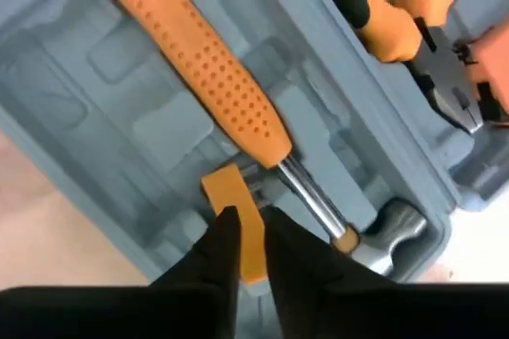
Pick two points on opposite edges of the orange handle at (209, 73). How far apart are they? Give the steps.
True size ~ 2.1 cm
Edges: (192, 88), (232, 55)
Apparent size = sqrt((232 - 192)**2 + (88 - 55)**2) = 52 px
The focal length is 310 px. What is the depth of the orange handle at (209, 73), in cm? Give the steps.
Distance from the camera = focal length * true size / apparent size = 310 * 2.1 / 52 = 12.5 cm
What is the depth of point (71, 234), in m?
0.139
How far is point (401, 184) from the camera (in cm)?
14.7
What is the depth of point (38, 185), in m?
0.135
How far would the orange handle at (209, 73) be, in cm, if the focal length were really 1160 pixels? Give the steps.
Distance from the camera = focal length * true size / apparent size = 1160 * 2.1 / 52 = 46.8 cm
